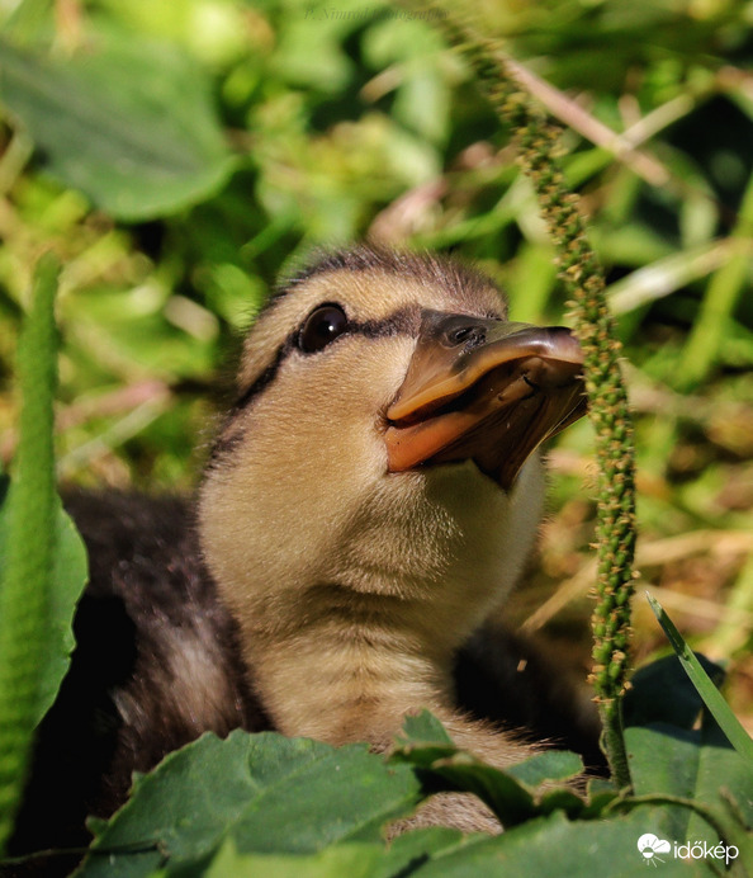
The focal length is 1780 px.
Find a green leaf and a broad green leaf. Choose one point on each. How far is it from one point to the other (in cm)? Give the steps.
Green leaf: at (251, 802), depth ≈ 16.9 cm
Broad green leaf: at (486, 777), depth ≈ 16.3 cm
Gap across the image ≈ 2.2 cm
Depth gap = 16.9 - 16.3 = 0.6 cm
Distance = sqrt(gap across the image^2 + depth gap^2) = sqrt(2.2^2 + 0.6^2) = 2.3 cm
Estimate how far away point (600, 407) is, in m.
0.167
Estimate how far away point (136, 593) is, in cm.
24.2
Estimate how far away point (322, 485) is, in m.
0.204
